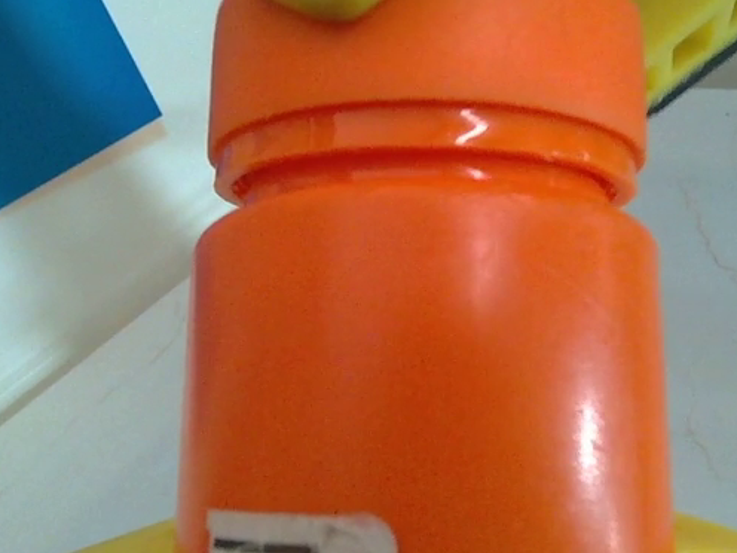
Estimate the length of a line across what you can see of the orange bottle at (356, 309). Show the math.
Physical size ~ 4.8 cm
Opposite edges: (193, 309), (658, 309)
Size in the image = 658 - 193 = 465 px
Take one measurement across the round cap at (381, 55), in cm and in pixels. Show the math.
Physical size ~ 4.7 cm
Opposite edges: (213, 54), (641, 59)
Size in the image = sqrt((641 - 213)**2 + (59 - 54)**2) = 428 px
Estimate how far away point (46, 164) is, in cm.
45.0
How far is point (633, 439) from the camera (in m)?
0.055
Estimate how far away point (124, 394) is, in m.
0.434
